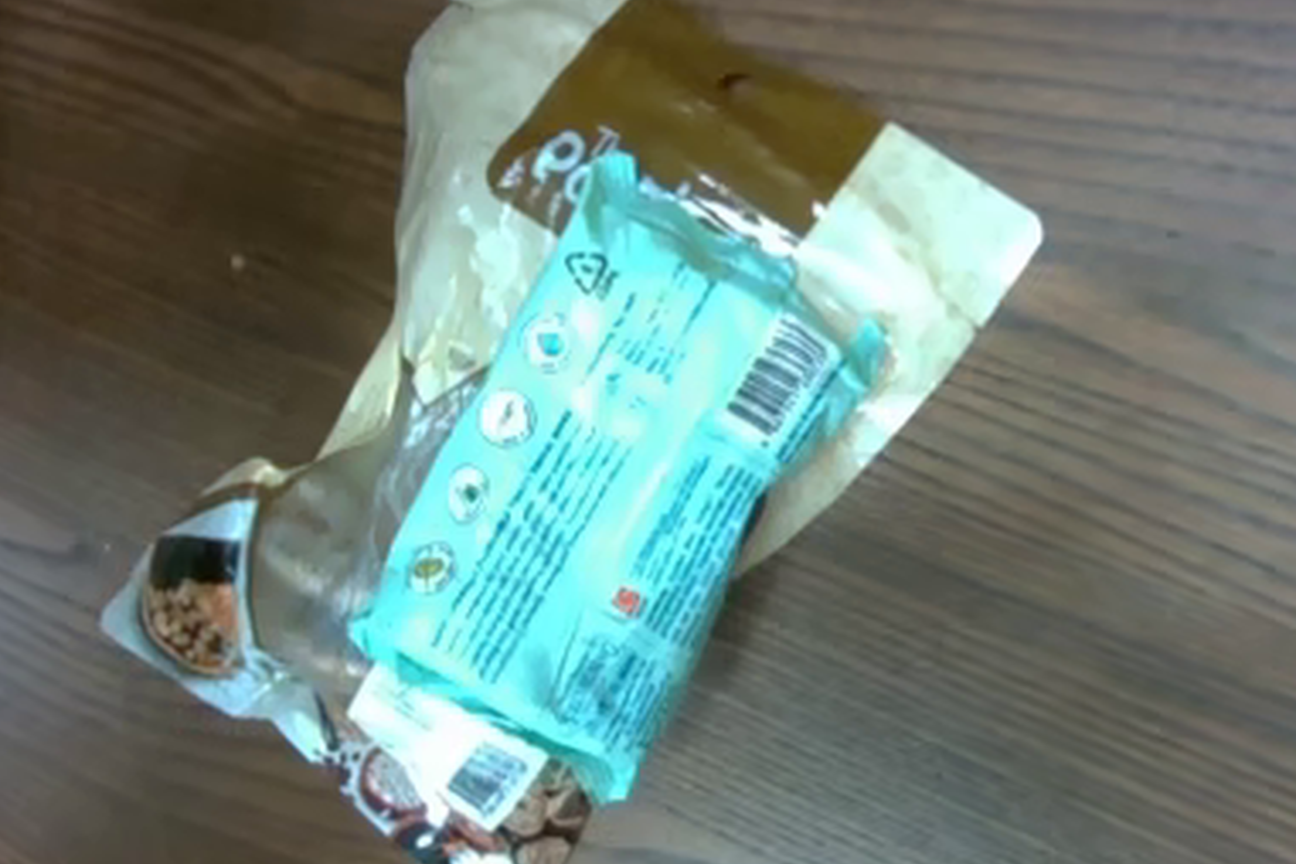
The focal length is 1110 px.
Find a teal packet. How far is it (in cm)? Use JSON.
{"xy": [671, 382], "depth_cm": 23.9}
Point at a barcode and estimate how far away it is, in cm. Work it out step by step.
Location: (794, 362)
Opposite edges: (755, 426), (812, 330)
Size in the image = √((812 - 755)² + (426 - 330)²) = 112 px
Actual size ≈ 2.5 cm
Distance = focal length × actual size / size in the image = 1110 × 2.5 / 112 = 24.8 cm
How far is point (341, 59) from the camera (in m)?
0.302
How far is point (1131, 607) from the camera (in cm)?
25.5
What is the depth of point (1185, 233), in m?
0.240
